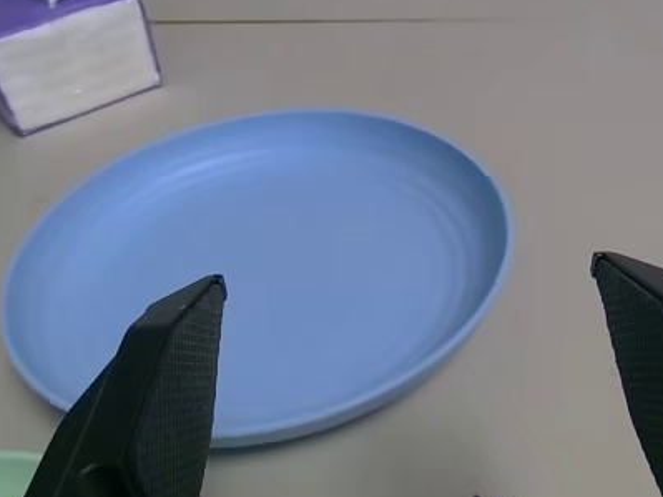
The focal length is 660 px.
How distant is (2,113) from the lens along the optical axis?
39.5 centimetres

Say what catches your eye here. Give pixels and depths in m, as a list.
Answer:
- light-blue plate [260, 273]: 0.276 m

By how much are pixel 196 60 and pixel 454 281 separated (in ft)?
0.936

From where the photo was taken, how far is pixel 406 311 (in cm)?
25.1

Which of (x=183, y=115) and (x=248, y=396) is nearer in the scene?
(x=248, y=396)

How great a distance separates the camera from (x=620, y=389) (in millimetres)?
218

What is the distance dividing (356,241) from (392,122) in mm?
70

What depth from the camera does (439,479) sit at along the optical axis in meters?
0.200

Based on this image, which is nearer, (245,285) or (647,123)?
(245,285)

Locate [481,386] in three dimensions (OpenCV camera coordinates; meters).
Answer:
(0.052, 0.048, 0.224)

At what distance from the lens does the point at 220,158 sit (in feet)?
1.092

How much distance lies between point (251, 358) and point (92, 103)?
0.239 metres

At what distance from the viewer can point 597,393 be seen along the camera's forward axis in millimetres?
218

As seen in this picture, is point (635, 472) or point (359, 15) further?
point (359, 15)

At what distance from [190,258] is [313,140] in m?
0.092

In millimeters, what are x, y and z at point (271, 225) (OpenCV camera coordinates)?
(-27, -10, 298)

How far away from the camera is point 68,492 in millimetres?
77

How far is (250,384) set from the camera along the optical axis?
9.18 inches
